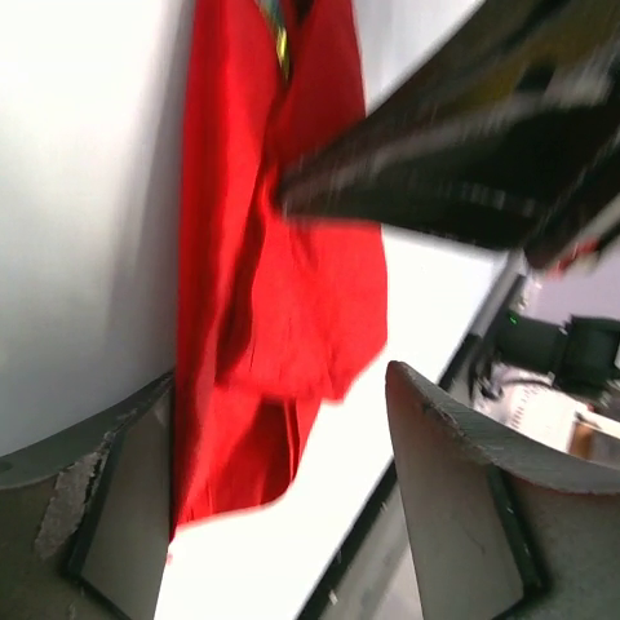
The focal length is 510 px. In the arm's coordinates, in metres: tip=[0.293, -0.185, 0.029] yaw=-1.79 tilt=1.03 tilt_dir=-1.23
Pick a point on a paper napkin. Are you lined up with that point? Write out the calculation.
Paper napkin: at (287, 286)
Spot straight below the gripper: (240, 358)
Gap right in the image ≈ 0.029 m
Gap up in the image ≈ 0.016 m
Image right, in the arm's axes = (cos(yaw), sin(yaw)) = (cos(-1.79), sin(-1.79)) = (-0.217, -0.976)
Image up, in the arm's axes = (-sin(yaw), cos(yaw)) = (0.976, -0.217)
Move = gap right × image right + gap up × image up = 0.029 × (-0.217, -0.976) + 0.016 × (0.976, -0.217) = (0.009, -0.032) m
Goal = tip + move = (0.293, -0.185) + (0.009, -0.032) = (0.302, -0.217) m
Length of the move = √(0.009² + (-0.032)²) = 0.033 m
Lined up (within 0.02 m)? 0.033 ≥ 0.02, so no
